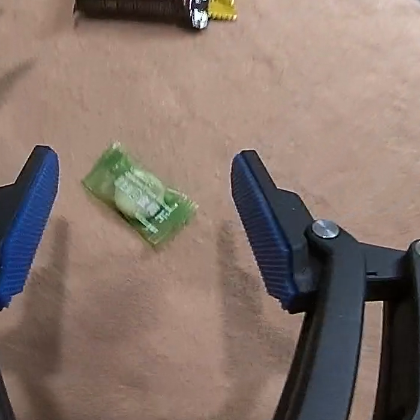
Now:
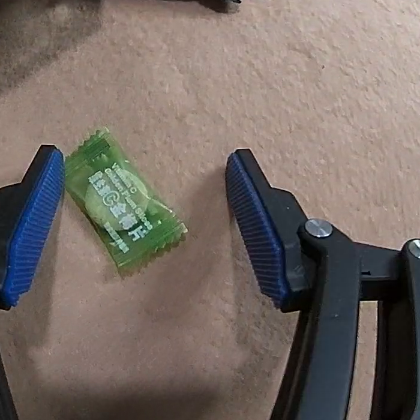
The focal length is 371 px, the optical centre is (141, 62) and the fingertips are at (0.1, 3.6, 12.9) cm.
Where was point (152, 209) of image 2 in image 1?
[168, 197]
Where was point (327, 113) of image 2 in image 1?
[290, 107]
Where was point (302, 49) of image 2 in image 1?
[265, 59]
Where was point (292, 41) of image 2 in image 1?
[256, 53]
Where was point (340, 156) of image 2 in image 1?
[305, 138]
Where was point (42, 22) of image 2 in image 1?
[51, 58]
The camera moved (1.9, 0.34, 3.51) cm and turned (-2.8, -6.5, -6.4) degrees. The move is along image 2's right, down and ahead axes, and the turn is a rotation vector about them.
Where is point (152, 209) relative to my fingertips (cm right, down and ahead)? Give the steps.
In image 1: (168, 197)
Lens distortion: small
Without the rotation = (168, 197) rotated by (2.8, 6.5, 6.4) degrees = (196, 183)
Shift in x = 196 - 152 = 44 px
Pixels from centre = 196 - 141 = 55 px
Depth = (focal length · move right - pixels from centre · move ahead) / shift = (371 · 1.9 - 55 · 3.51) / 44 = (704.9 - 193.05) / 44 = 511.85 / 44 = 11.6 cm
Right of the camera ≈ 0.4 cm
Down from the camera ≈ 4.9 cm
Offset = (right, down, depth) - fingertips = (0.4, 4.9, 11.6) - (0.1, 3.6, 12.9) = (0.3, 1.3, -1.3) cm
Between the fingers? yes
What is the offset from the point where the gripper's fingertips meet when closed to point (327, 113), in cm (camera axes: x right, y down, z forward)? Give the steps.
In image 1: (290, 107)
Lens distortion: too large to triangulate
Depth by eye ≈ 13.0 cm
Right of the camera ≈ 7.2 cm
Down from the camera ≈ 2.0 cm
Offset = (right, down, depth) - fingertips = (7.2, 2.0, 13.0) - (0.1, 3.6, 12.9) = (7.1, -1.6, 0.1) cm
Between the fingers? no
